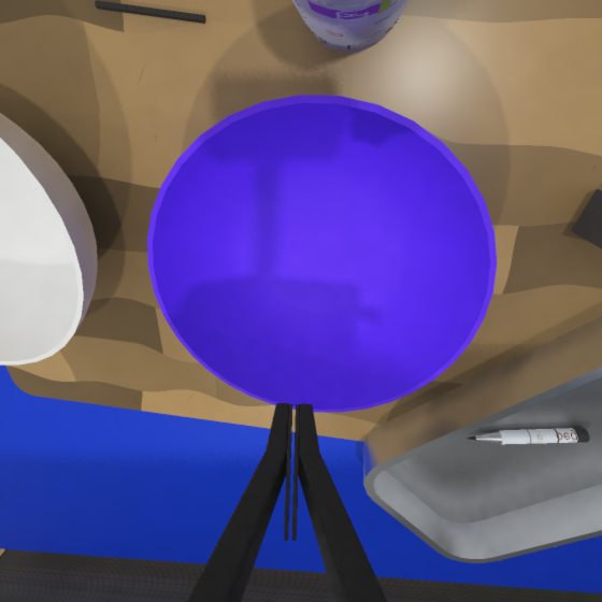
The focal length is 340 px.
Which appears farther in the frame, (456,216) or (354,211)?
(354,211)

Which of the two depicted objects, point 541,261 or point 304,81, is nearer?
point 304,81

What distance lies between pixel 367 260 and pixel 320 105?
10.2 centimetres

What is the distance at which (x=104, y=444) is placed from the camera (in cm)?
37.5

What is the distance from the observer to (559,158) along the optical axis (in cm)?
18.6

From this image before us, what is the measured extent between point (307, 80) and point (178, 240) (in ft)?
0.371

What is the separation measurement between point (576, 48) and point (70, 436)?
20.21 inches

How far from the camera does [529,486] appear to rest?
0.315 m

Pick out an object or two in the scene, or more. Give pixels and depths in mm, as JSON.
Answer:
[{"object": "pen", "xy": [535, 435], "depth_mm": 272}, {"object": "bowl", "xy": [321, 253], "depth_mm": 226}, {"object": "tray", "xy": [492, 478], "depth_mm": 316}]

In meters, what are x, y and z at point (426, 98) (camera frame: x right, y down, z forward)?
(0.066, -0.106, 0.180)

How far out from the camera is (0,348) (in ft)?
0.776

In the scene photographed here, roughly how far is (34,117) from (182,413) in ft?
0.835

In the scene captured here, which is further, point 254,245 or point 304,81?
point 254,245

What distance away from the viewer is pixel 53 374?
325mm

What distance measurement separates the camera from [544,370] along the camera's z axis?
23.0cm

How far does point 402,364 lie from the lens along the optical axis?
227 millimetres

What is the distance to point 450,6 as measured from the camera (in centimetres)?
16.1

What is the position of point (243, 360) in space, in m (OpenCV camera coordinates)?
(-0.041, 0.042, 0.244)
